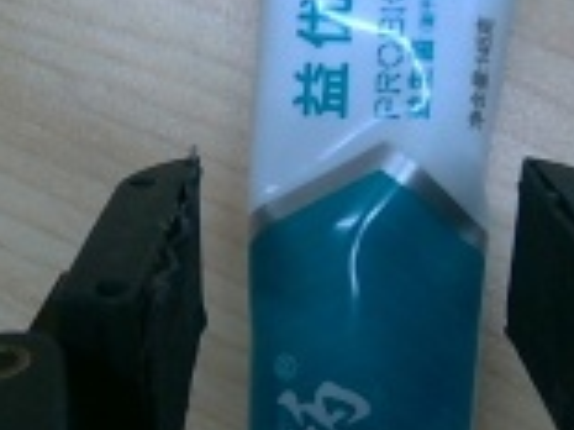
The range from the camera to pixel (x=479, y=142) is 4.6 inches.
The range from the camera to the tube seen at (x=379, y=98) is 4.5 inches.
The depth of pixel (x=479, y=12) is 4.5 inches.
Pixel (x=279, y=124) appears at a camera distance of 4.6 inches.
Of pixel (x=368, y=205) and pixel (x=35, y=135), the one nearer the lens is pixel (x=368, y=205).
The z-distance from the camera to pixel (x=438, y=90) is 4.5 inches.
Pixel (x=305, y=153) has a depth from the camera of 4.6 inches.
